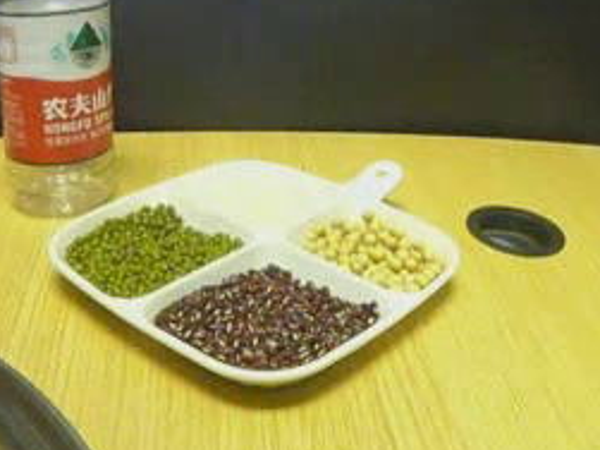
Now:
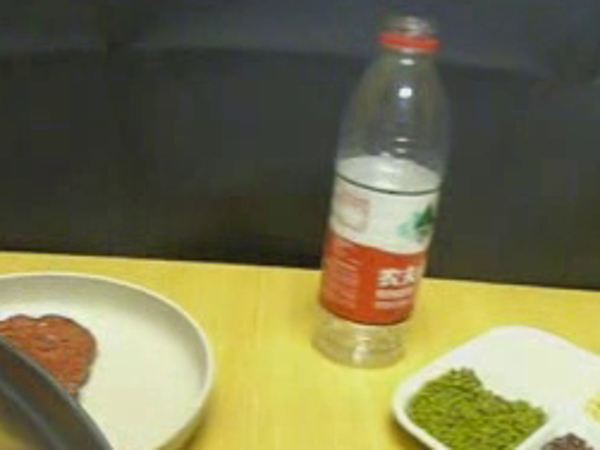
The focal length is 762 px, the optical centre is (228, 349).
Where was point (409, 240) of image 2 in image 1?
[69, 65]
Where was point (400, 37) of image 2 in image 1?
out of view
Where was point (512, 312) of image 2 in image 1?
[251, 152]
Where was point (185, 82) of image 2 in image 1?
out of view
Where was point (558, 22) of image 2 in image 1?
out of view
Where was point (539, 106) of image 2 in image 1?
out of view
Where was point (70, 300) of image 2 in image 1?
out of view
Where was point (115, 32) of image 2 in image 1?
out of view
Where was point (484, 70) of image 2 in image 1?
out of view
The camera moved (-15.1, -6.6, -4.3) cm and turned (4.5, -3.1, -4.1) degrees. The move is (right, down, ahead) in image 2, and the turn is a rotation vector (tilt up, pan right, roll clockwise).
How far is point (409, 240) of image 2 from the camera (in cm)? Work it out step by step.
Match in image 1: (69, 65)
Lens distortion: too large to triangulate
Estimated depth ≈ 41.7 cm
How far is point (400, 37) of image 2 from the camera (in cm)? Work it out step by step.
Match in image 1: out of view, so can't triangulate
Estimated depth ≈ 37.2 cm
